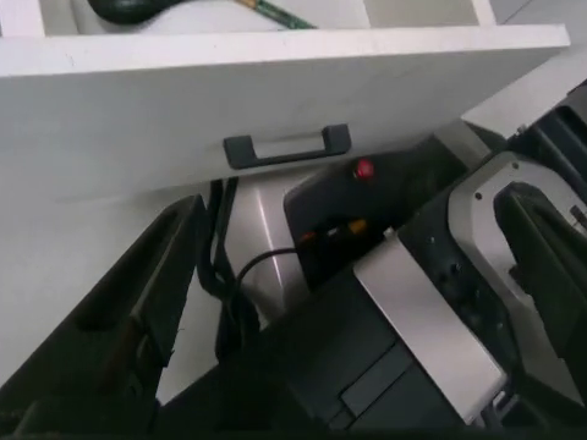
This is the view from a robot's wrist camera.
1. Does the spot at pixel (54, 210) or the spot at pixel (524, 378) sit farther from the camera?
It's the spot at pixel (54, 210).
2. Does the spot at pixel (335, 330) lie beyond 20 inches of the camera? Reply YES or NO.
NO.
3. Need depth of the spot at pixel (16, 313) from the camera. Answer in inches.
The spot at pixel (16, 313) sits about 24.9 inches away.
4. Could you estimate how far the spot at pixel (420, 226) is from the camera in inches?
That's 13.4 inches.
5. Tell me: the spot at pixel (294, 191) or the spot at pixel (367, 268), which is nearer the camera?
Closer: the spot at pixel (367, 268)
6. Distance between the spot at pixel (54, 210) and the spot at pixel (524, 378) please
Answer in inches.
Roughly 27.0 inches.
